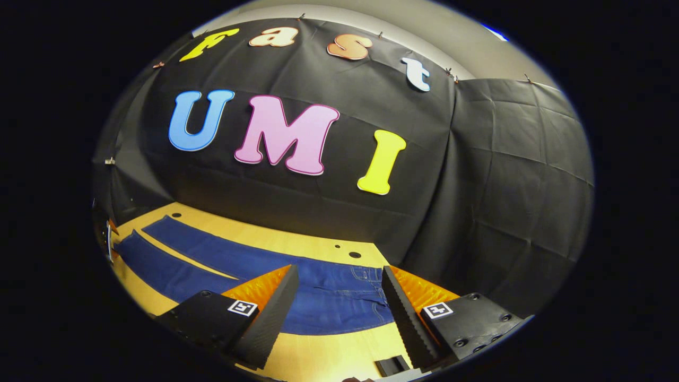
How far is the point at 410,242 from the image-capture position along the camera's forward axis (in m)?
0.830

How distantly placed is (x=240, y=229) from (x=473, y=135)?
47.61 inches

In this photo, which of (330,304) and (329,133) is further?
(329,133)

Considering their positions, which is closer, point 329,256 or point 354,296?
point 354,296

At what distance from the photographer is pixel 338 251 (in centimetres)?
64.7

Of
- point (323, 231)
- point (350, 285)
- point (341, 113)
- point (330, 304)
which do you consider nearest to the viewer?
point (330, 304)

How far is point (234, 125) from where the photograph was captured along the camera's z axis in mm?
452

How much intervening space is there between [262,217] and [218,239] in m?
0.209

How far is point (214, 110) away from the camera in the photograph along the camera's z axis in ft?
1.346

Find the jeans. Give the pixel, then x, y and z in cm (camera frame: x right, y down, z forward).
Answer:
(339, 297), at (0.6, 30.5, 34.6)

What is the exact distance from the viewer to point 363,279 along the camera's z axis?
18.18 inches

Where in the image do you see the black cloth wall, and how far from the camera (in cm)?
(318,212), 64.4 cm

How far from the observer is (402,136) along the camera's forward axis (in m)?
0.625

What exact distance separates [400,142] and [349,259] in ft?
1.886

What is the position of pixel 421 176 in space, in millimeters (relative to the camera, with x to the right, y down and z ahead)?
(400, -84, 713)

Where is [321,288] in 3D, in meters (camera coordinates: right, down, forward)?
(-0.043, 0.290, 0.369)

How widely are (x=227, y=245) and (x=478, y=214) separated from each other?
1051mm

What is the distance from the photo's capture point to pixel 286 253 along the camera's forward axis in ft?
1.716

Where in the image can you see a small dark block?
(393, 366)

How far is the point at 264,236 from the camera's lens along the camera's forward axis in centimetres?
59.0
